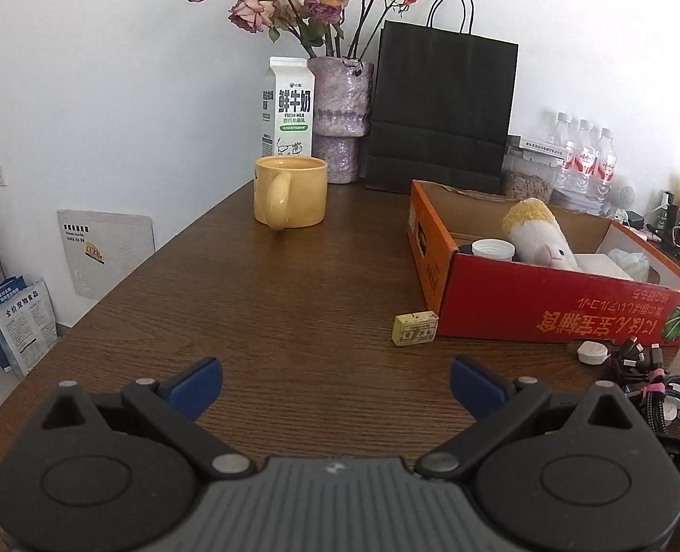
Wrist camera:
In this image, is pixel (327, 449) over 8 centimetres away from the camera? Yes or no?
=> Yes.
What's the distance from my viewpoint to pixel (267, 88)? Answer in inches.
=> Around 21.5 inches.
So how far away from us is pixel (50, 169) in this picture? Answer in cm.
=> Around 82.4 centimetres.
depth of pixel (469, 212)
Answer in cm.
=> Around 44.5 centimetres.
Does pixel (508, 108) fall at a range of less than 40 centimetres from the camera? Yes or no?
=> No.
